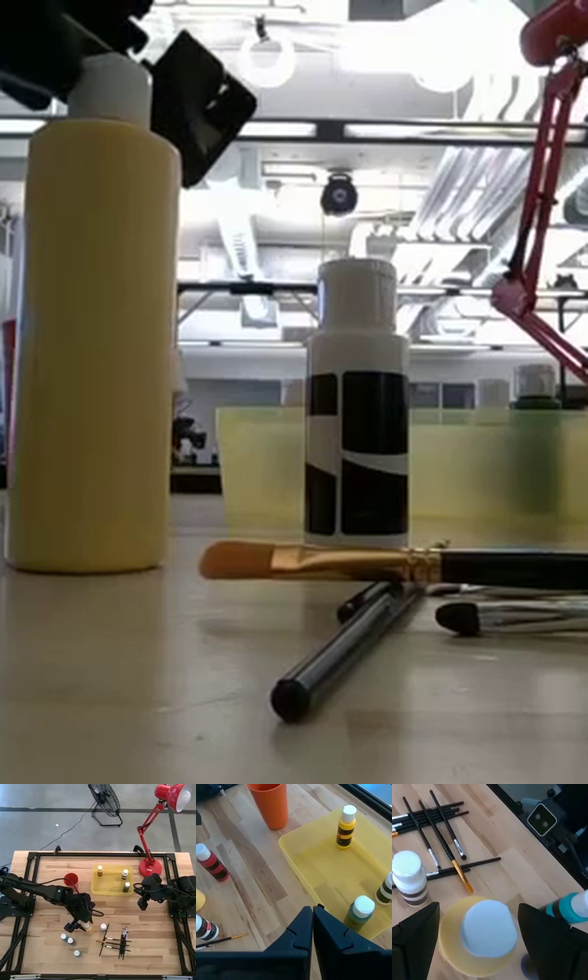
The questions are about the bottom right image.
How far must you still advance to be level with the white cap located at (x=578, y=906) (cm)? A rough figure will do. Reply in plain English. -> The gripper's remaining advance to be level with the white cap located at (x=578, y=906) is 7 centimeters.
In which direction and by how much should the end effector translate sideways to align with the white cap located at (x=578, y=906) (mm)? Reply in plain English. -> The arm's lateral step to align the jaws with the white cap located at (x=578, y=906) is 108 millimeters to the right.
